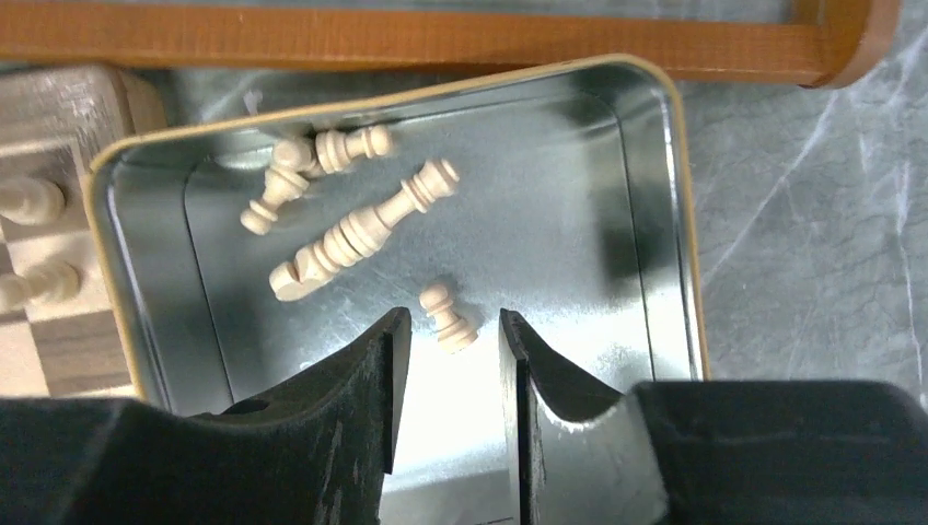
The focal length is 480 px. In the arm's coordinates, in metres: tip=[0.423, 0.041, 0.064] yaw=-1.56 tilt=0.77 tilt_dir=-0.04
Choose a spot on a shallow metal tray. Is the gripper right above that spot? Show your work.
Shallow metal tray: at (555, 241)
Spot straight below the gripper: (454, 291)
Gap right in the picture ≈ 0.043 m
Gap up in the picture ≈ 0.021 m
Picture right, in the arm's axes = (cos(yaw), sin(yaw)) = (cos(-1.56), sin(-1.56)) = (0.011, -1.000)
Picture up, in the arm's axes = (-sin(yaw), cos(yaw)) = (1.000, 0.011)
Move = gap right * picture right + gap up * picture up = 0.043 * (0.011, -1.000) + 0.021 * (1.000, 0.011) = (0.021, -0.043) m
Target = tip + move = (0.423, 0.041) + (0.021, -0.043) = (0.444, -0.002) m
Distance to move = sqrt(0.021^2 + (-0.043)^2) = 0.048 m
Lined up (within 0.02 m)? 0.048 >= 0.02, so no
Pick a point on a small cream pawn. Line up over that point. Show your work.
Small cream pawn: at (455, 330)
Spot straight below the gripper: (454, 291)
Gap right in the picture ≈ 0.001 m
Gap up in the picture ≈ -0.015 m
Picture right, in the arm's axes = (cos(yaw), sin(yaw)) = (cos(-1.56), sin(-1.56)) = (0.011, -1.000)
Picture up, in the arm's axes = (-sin(yaw), cos(yaw)) = (1.000, 0.011)
Move = gap right * picture right + gap up * picture up = 0.001 * (0.011, -1.000) + (-0.015) * (1.000, 0.011) = (-0.015, -0.001) m
Target = tip + move = (0.423, 0.041) + (-0.015, -0.001) = (0.408, 0.040) m
Distance to move = sqrt((-0.015)^2 + (-0.001)^2) = 0.015 m
Lined up already (within 0.02 m)? 0.015 < 0.02, so yes
